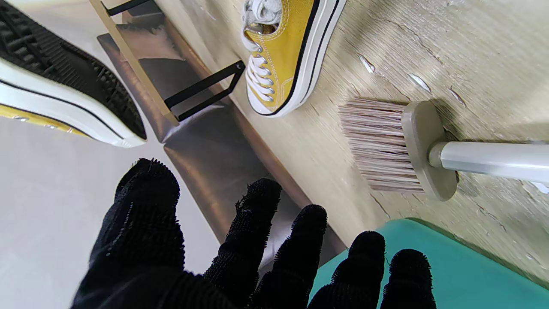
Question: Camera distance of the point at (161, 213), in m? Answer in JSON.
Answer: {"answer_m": 0.07}

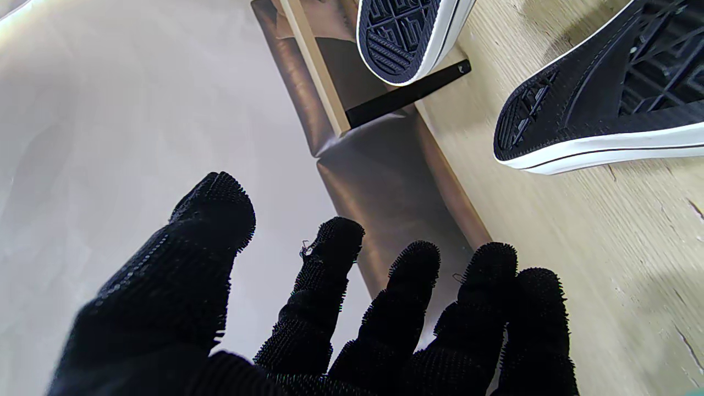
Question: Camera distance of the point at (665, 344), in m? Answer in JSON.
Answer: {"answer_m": 0.22}

